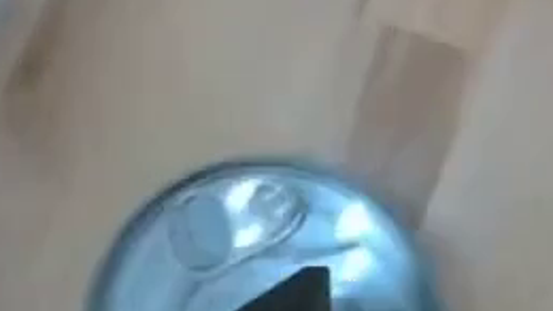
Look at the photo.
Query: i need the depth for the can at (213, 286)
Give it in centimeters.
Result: 17.8 cm
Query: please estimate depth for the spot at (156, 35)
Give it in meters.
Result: 0.218 m
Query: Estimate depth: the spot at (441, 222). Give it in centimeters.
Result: 18.4 cm
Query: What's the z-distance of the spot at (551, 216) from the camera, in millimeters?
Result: 174 mm
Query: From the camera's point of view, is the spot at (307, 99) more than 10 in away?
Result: no
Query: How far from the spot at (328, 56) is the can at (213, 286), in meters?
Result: 0.072 m
